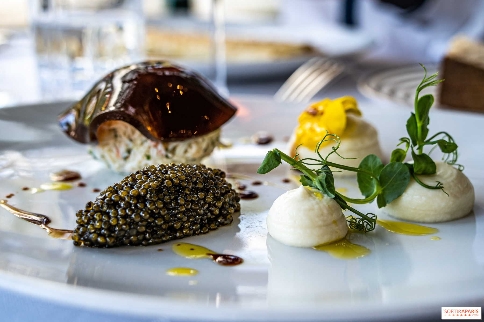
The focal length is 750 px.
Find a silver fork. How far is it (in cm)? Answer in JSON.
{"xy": [309, 79], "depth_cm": 46.2}
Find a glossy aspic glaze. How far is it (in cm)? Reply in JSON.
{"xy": [150, 103], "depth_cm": 31.9}
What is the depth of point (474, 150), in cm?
35.0
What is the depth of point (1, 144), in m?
0.352
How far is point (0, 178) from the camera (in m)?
0.320
